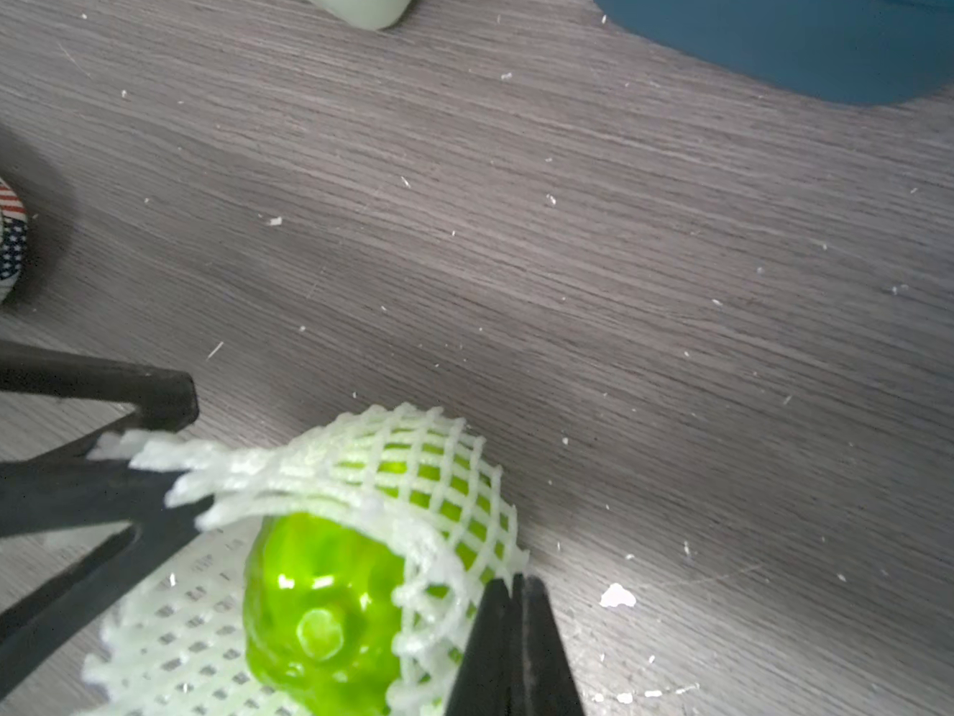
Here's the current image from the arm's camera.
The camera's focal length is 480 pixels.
TCP to the dark blue tub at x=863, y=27 along tool axis (cm):
7.4
the dark blue tub lateral position vs fingertips (cm):
right 8.3
tool-frame up/down offset to the dark blue tub (cm):
up 9.6
